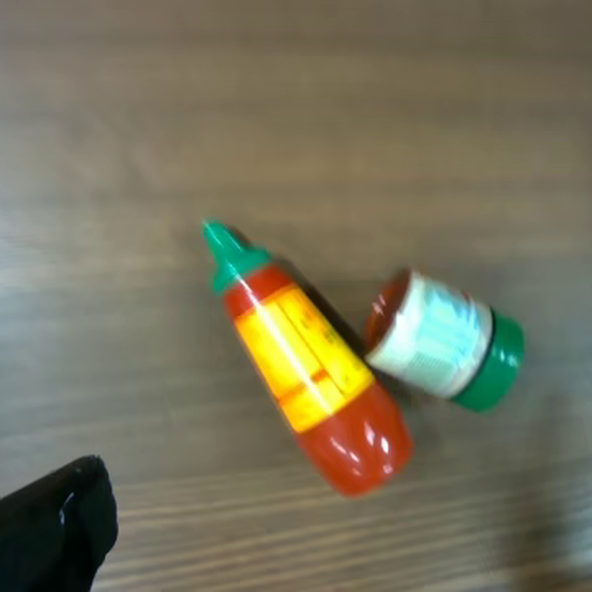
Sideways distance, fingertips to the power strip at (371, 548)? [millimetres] not in view
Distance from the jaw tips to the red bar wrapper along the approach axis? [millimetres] can't see any red bar wrapper
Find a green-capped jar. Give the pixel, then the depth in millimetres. (448, 341), 307 millimetres
